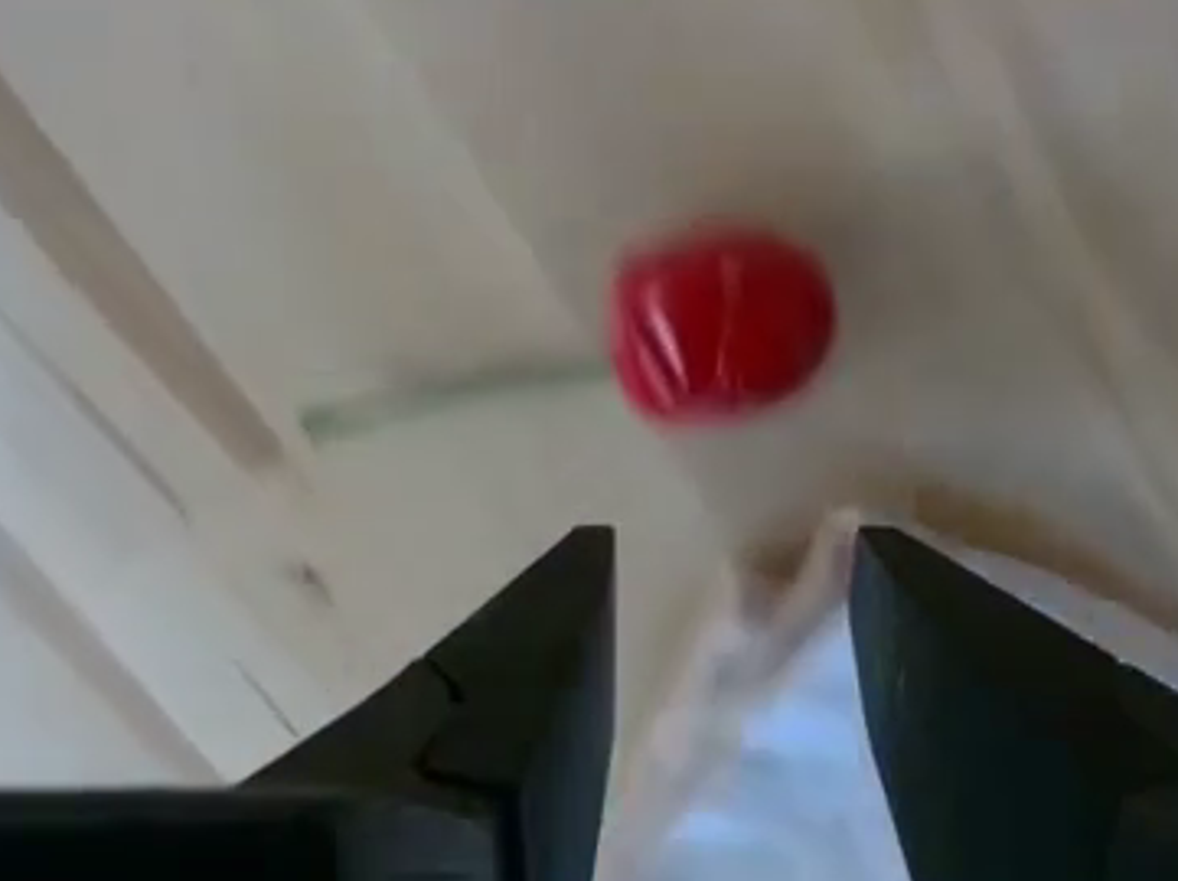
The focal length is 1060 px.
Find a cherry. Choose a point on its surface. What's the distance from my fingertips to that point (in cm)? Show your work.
Where the fingertips would meet: pixel (756, 587), depth ≈ 11.0 cm
Cherry: pixel (719, 321), depth ≈ 12.4 cm
Ahead = object depth − fingertip depth = 12.4 − 11.0 = 1.4 cm
Right of the fingertips ≈ -0.3 cm
Down from the fingertips ≈ -2.9 cm
Straight-line distance = √(ahead² + right² + down²) = √(1.4² + (-0.3)² + (-2.9)²) = 3.2 cm
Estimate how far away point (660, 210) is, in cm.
13.5
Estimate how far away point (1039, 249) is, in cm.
13.3
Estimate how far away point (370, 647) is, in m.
0.157
